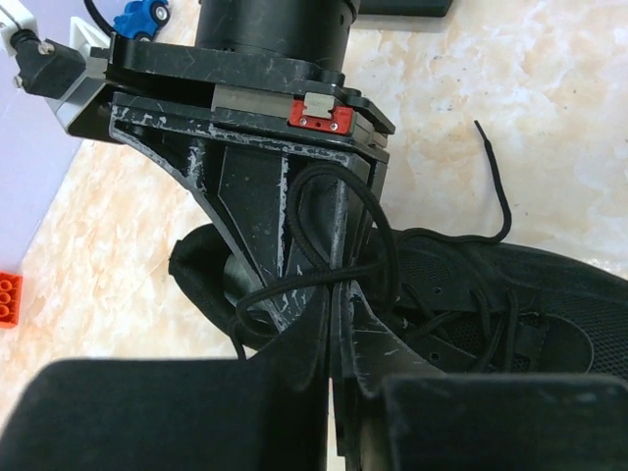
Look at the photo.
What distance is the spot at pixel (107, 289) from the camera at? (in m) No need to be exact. 0.44
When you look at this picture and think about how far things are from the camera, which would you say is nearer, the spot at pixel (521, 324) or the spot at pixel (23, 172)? spot at pixel (521, 324)
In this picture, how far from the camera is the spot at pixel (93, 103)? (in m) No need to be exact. 0.19
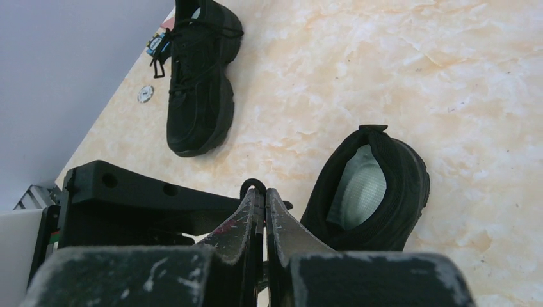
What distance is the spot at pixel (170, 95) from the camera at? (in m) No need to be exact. 0.40
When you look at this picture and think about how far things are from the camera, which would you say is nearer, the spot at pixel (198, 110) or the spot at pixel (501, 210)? spot at pixel (501, 210)
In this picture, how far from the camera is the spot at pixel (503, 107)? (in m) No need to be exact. 0.29
